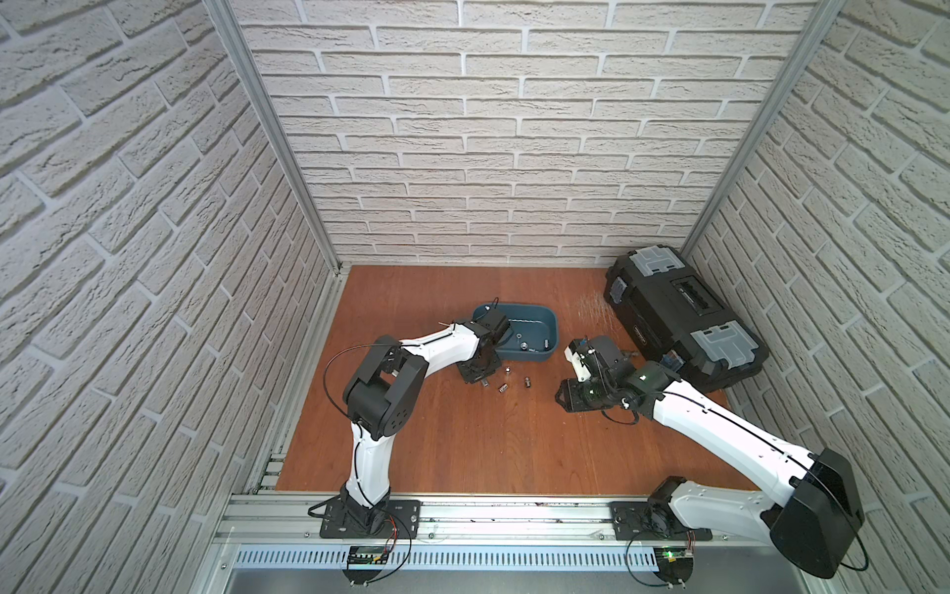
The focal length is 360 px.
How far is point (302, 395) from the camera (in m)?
0.950
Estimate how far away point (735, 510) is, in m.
0.524
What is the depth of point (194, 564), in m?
0.687
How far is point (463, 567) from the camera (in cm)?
70.9
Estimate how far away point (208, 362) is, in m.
0.701
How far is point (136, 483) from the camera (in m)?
0.564
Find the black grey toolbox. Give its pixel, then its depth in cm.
(656, 293), 94.5 cm
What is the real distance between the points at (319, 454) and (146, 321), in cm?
45.2
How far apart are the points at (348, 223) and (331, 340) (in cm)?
37.2
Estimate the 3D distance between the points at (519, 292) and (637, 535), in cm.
70.2
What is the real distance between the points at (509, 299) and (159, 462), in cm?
87.3
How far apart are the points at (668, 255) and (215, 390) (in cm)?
114.5
